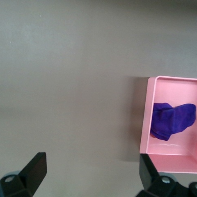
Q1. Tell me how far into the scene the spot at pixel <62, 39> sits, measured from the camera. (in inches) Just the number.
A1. 21.3

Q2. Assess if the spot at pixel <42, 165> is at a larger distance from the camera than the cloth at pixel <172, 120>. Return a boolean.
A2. false

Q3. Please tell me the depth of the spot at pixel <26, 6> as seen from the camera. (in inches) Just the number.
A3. 20.7

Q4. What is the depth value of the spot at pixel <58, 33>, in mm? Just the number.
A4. 539

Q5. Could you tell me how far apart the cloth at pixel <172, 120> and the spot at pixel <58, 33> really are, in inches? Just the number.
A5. 19.3

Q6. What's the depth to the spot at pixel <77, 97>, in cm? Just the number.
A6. 57.7

